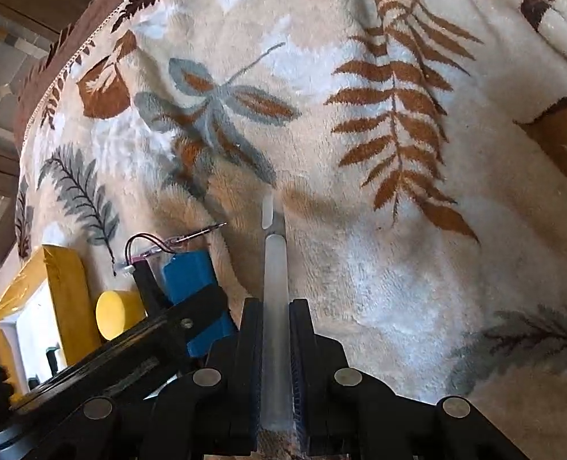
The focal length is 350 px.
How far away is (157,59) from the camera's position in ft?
0.95

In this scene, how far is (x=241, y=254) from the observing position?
21.6 cm

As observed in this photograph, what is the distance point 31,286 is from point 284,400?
371mm

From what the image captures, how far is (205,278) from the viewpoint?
8.62 inches

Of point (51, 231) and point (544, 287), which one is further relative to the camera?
point (51, 231)

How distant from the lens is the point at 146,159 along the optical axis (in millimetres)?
265

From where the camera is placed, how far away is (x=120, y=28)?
13.97 inches

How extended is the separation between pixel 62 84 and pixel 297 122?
414 millimetres

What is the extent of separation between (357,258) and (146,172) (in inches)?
6.86

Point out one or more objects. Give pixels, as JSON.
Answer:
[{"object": "clear pen", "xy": [276, 311]}]

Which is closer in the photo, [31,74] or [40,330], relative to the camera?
[40,330]

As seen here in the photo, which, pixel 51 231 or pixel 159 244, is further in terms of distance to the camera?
pixel 51 231

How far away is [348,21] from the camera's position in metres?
0.19

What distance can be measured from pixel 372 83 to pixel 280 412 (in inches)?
6.84

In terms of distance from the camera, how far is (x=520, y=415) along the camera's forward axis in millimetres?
125

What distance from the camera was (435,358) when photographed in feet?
0.50

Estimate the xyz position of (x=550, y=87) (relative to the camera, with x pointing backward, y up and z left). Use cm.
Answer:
(-14.5, 8.0, -15.2)

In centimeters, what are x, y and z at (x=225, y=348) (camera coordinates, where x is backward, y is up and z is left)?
(-9.4, -3.3, 1.6)
